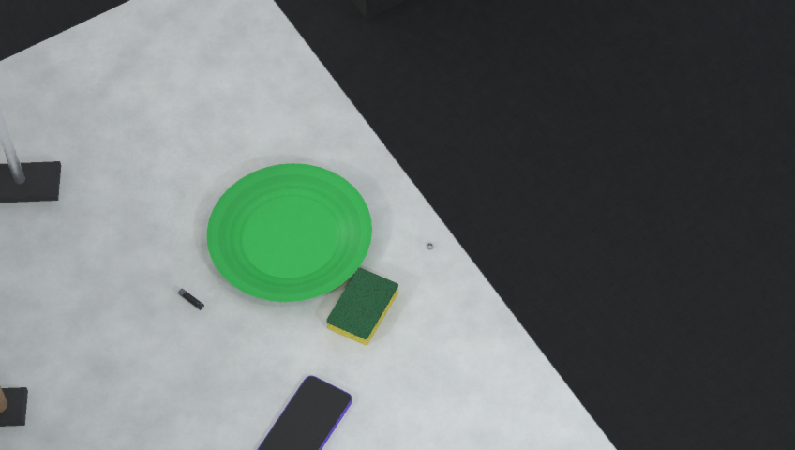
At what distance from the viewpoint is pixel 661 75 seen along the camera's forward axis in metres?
3.875

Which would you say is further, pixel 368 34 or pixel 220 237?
pixel 368 34

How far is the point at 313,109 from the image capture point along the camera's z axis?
9.527 feet

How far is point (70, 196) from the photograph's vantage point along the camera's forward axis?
2824mm

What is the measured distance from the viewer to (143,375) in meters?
2.649

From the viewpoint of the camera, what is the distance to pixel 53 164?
284.0cm

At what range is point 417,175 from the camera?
3.750m

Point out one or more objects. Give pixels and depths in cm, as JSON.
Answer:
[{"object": "plate", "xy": [289, 232], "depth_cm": 277.2}]

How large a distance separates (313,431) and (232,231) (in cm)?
36.2

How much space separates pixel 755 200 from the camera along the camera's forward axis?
369.5 centimetres

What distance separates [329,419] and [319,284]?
220 mm

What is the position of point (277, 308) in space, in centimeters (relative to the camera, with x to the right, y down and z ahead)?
(-17.7, 12.3, 270.4)

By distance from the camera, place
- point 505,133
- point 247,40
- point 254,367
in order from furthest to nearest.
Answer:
point 505,133 → point 247,40 → point 254,367

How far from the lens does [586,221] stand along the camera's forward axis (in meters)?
3.677

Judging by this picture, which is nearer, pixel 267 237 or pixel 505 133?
pixel 267 237

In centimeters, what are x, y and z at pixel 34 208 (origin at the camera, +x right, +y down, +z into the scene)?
(-55.5, -2.5, 281.4)

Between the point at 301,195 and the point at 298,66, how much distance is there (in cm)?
25.5

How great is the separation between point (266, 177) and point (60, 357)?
0.417m
